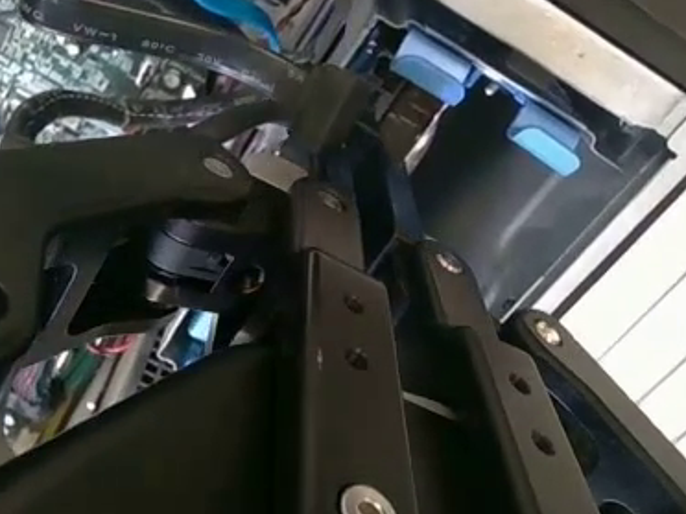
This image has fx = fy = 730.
Input: delta depth the spot at pixel 76,163 vs the spot at pixel 45,465? Answer in a sentence.
Output: Relative to the camera, the spot at pixel 76,163 is deeper than the spot at pixel 45,465 by 2.9 cm.
Input: Say which is nearer to the lens: the spot at pixel 91,183 or the spot at pixel 679,214. Answer in a sentence.
Output: The nearer to the camera, of the spot at pixel 91,183 and the spot at pixel 679,214, is the spot at pixel 91,183.
Input: Is the spot at pixel 124,142 located more distant from the camera compared to the spot at pixel 314,389?
Output: Yes
Input: Guess how far the spot at pixel 4,266 is from the lens. Answer in a sentence.
Output: The camera's distance to the spot at pixel 4,266 comes out to 7.3 cm.
